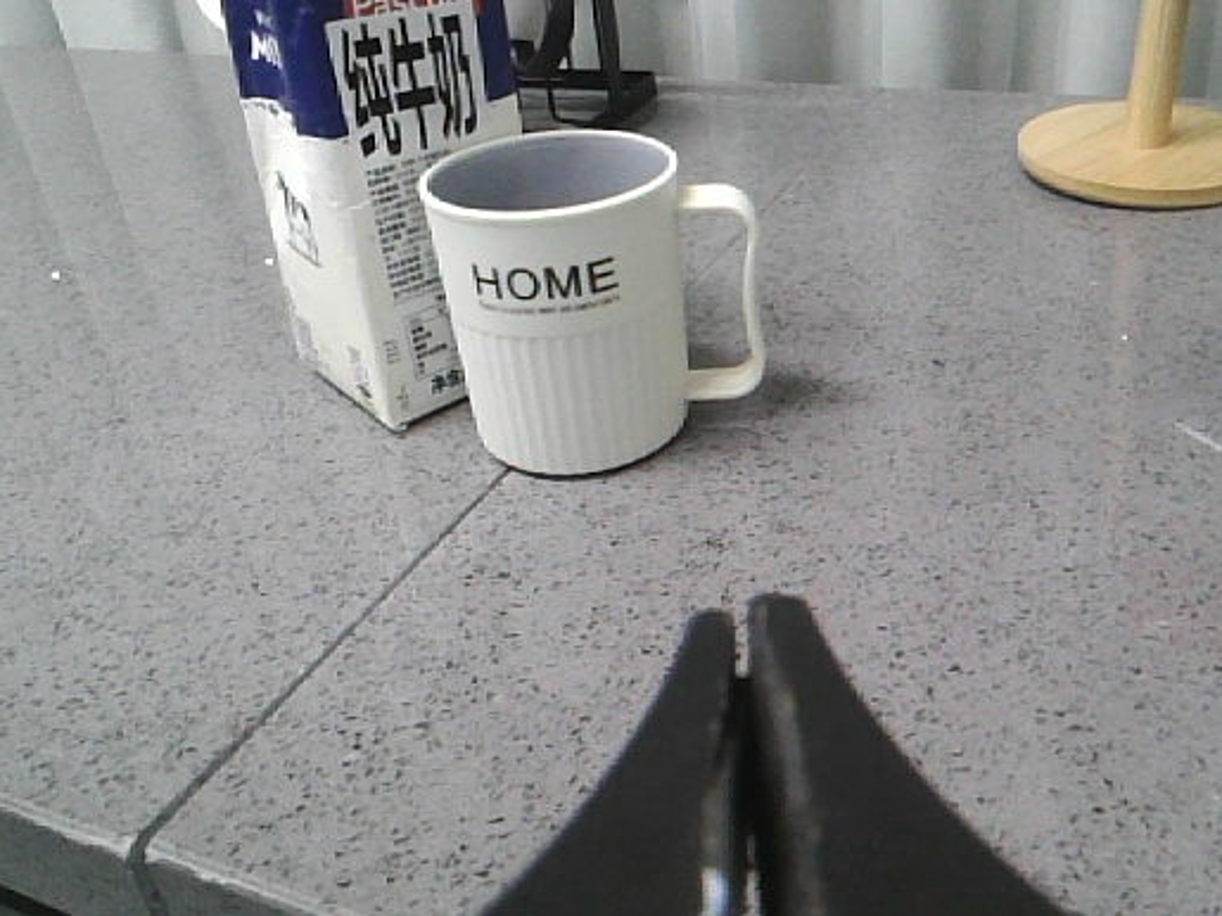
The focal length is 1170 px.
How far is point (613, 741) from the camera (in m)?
0.29
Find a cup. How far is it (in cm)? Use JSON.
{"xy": [554, 226], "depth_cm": 34.6}
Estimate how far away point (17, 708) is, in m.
0.32
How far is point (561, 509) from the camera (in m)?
0.38
